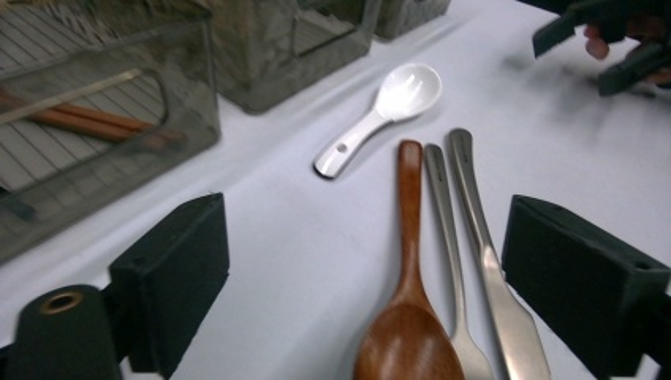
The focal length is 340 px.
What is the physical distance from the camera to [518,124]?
0.279m

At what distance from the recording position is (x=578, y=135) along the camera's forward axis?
0.280 metres

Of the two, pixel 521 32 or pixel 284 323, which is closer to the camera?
pixel 284 323

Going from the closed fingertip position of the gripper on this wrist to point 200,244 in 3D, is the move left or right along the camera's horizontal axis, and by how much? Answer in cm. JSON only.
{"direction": "left", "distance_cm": 4.1}

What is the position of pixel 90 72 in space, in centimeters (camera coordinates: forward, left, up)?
(12.9, 9.3, 4.5)

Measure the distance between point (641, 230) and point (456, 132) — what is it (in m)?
0.131

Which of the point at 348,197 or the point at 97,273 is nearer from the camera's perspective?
the point at 97,273

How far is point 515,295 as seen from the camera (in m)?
0.171

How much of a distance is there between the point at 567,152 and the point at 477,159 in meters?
0.082

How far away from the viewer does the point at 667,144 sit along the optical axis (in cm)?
29.1

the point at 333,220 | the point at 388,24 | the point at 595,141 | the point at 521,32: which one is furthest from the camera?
the point at 521,32

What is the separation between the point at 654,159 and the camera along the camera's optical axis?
275 mm

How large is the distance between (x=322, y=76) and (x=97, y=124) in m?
0.157

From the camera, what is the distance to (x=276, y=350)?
14.0 cm

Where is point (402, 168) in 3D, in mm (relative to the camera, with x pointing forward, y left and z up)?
(213, -42, 13)

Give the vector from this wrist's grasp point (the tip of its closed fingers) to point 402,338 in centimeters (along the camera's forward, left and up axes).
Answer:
(2.1, -1.7, -5.0)

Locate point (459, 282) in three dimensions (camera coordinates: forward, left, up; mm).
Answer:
(169, -61, -45)

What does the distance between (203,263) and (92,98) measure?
0.204 metres

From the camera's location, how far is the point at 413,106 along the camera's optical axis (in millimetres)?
254

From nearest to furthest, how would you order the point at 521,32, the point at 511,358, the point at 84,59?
the point at 84,59 → the point at 511,358 → the point at 521,32

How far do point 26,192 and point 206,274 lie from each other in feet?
0.355

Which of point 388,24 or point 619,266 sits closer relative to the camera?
point 619,266

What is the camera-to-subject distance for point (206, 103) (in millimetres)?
186

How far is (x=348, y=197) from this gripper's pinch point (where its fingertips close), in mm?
87

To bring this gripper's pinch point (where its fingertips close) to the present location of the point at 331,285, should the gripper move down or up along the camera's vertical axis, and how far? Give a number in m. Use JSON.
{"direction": "down", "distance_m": 0.038}

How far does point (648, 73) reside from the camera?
0.253 m

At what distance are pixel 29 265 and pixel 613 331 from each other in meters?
0.203
